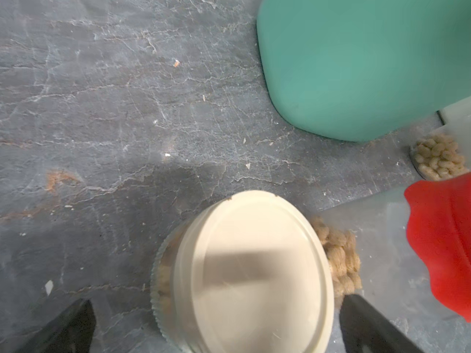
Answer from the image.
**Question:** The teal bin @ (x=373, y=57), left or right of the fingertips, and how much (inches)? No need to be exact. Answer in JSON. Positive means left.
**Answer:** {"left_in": -5}

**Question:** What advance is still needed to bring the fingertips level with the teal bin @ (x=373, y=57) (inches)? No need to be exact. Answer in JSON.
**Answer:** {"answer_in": 6}

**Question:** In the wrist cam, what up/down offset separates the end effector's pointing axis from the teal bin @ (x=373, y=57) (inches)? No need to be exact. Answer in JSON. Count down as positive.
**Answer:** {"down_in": -3}

